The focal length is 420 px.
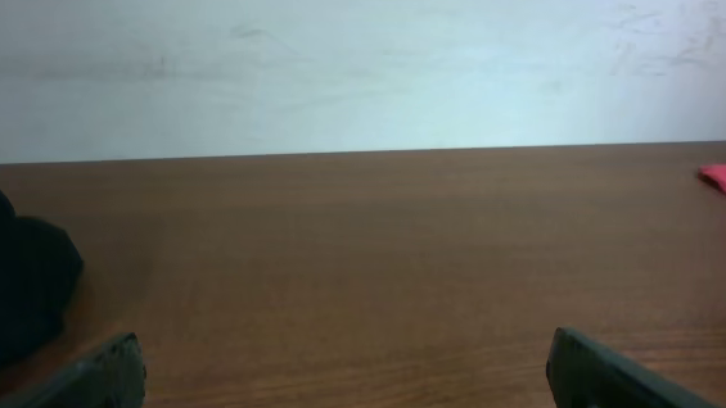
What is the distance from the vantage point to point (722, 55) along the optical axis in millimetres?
664

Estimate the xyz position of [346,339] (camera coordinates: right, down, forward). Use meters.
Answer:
(-0.013, 0.103, 0.316)

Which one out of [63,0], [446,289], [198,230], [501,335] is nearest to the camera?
[501,335]

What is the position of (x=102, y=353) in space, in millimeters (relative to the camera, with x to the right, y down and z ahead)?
(-51, 29, 79)

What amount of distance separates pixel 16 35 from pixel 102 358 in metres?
0.605

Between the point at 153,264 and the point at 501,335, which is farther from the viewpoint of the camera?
the point at 153,264

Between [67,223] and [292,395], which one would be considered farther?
[67,223]

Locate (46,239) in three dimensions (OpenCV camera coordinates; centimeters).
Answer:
(-27.0, 3.0, 34.4)

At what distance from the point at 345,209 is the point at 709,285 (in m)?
0.361

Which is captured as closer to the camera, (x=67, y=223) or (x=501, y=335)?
(x=501, y=335)

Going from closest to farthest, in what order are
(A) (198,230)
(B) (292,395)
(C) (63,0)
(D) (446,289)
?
(B) (292,395), (D) (446,289), (A) (198,230), (C) (63,0)

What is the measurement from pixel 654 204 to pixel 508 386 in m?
0.380

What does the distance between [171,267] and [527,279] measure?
12.98 inches

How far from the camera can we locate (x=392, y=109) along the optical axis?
0.614 metres

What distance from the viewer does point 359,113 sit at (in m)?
0.608

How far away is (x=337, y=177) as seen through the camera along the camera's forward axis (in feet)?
1.825

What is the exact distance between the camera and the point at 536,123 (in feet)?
2.184

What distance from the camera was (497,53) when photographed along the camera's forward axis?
1.974 ft

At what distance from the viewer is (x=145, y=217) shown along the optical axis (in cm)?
45.3

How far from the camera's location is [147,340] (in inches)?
12.04

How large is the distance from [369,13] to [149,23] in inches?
10.96

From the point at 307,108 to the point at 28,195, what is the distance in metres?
0.363

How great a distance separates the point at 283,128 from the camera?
60.0cm
